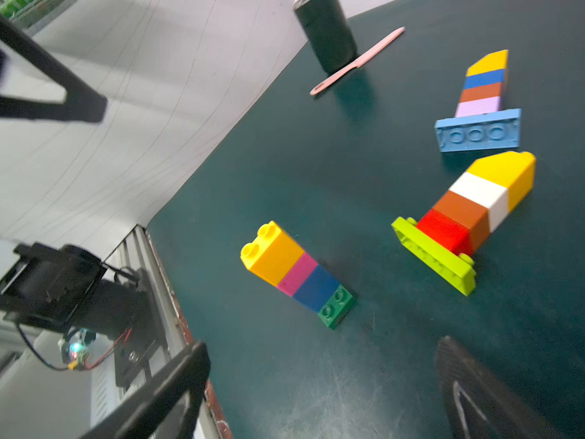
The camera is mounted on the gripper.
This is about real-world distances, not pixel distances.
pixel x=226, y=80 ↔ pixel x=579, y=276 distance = 74.4 centimetres
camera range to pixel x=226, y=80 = 67.2 centimetres
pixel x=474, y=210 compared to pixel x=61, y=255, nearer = Pixel x=474, y=210
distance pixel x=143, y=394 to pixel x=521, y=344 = 19.1 centimetres
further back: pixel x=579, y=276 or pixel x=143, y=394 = Pixel x=579, y=276
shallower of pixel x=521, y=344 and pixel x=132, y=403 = Pixel x=132, y=403
